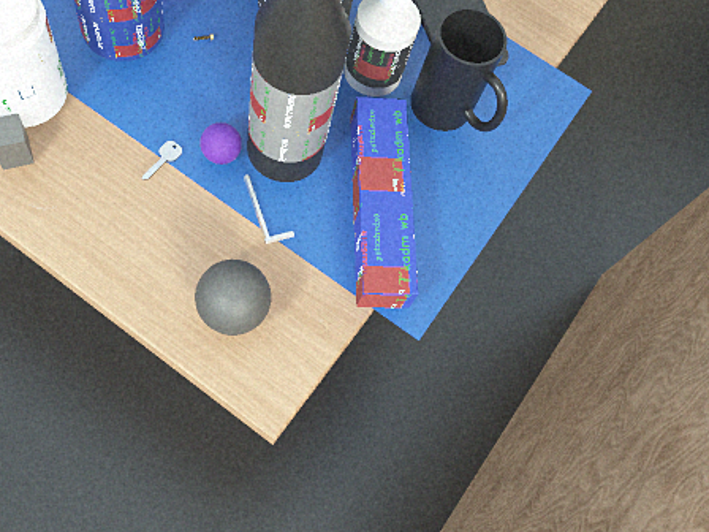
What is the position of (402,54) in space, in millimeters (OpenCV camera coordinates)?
(46, -205, 777)

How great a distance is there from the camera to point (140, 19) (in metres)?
0.75

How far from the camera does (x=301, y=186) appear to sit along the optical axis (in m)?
0.78

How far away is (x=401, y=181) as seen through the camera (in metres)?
0.75

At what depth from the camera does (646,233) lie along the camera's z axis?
5.240ft

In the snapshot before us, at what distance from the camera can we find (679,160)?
1.68 metres

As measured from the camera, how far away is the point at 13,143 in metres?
0.71

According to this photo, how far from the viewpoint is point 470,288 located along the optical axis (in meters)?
1.49

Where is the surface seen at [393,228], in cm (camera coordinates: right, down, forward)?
(3.5, -3.4, 73.4)

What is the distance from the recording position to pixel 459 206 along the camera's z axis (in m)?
0.80
